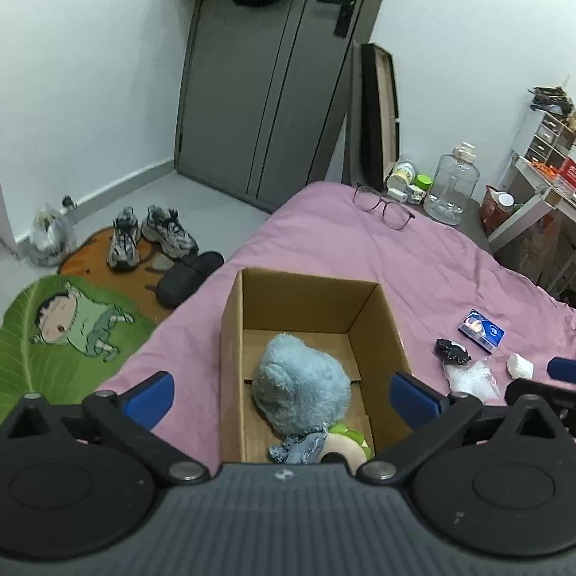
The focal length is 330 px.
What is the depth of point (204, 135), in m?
1.403
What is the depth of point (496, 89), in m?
0.770
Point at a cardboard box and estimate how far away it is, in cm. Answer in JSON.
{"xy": [344, 318], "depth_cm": 38.7}
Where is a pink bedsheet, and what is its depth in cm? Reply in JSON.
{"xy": [433, 274], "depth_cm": 55.0}
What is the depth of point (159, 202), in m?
1.366
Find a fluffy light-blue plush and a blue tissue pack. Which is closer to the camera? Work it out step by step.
Fluffy light-blue plush: at (300, 384), depth ≈ 27.1 cm
Blue tissue pack: at (477, 327), depth ≈ 45.7 cm
Compare the depths: 27.1 < 45.7
Closer: fluffy light-blue plush
